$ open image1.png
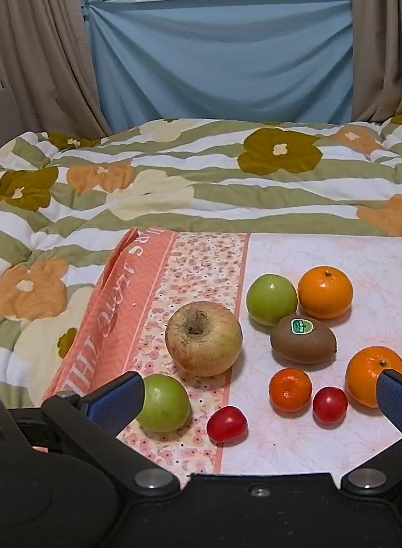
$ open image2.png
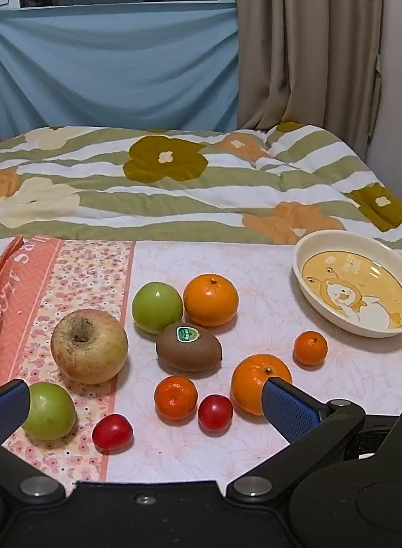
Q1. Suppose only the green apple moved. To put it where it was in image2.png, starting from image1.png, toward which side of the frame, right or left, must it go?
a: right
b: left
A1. b

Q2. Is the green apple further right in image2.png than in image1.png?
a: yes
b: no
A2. b

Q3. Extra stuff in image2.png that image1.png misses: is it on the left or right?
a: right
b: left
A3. a

